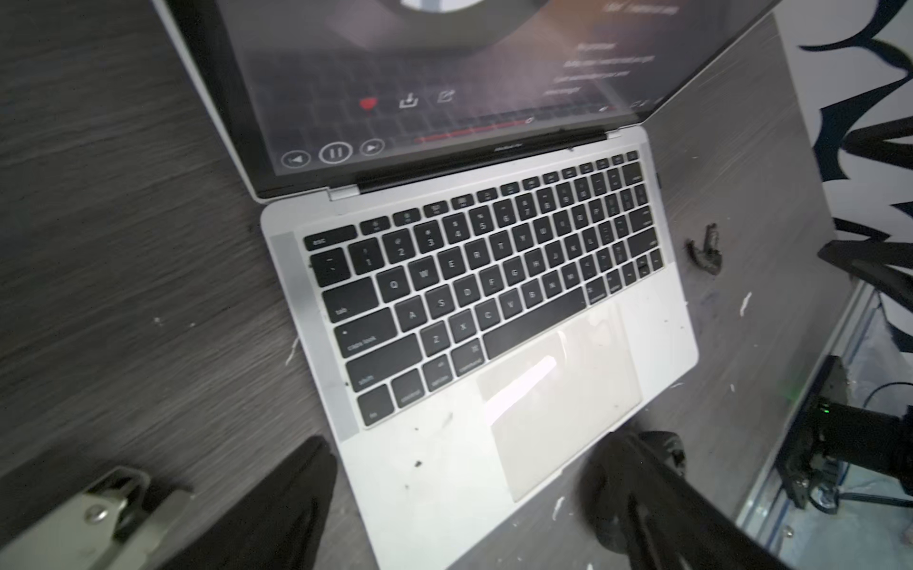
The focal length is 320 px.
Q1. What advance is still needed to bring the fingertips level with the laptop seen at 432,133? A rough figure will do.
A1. About 11 centimeters.

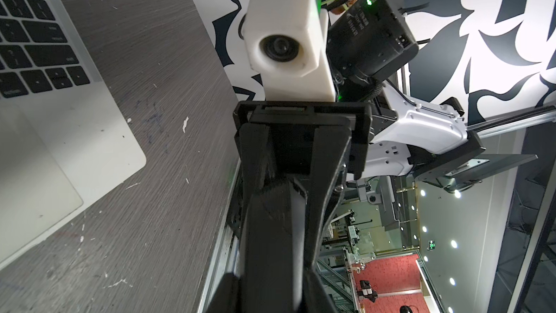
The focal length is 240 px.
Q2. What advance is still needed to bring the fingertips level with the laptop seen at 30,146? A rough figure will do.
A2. About 10 centimeters.

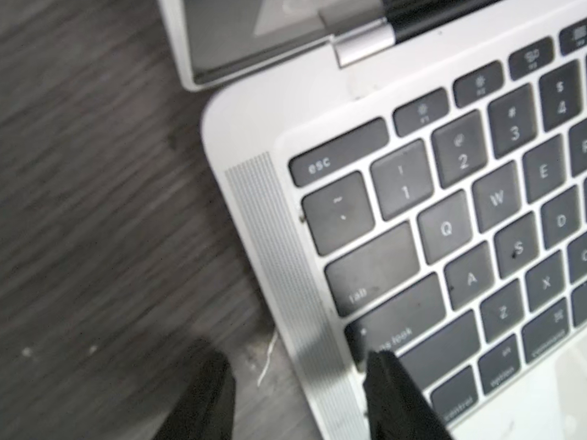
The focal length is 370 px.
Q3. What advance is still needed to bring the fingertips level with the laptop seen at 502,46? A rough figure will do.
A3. About 4 centimeters.

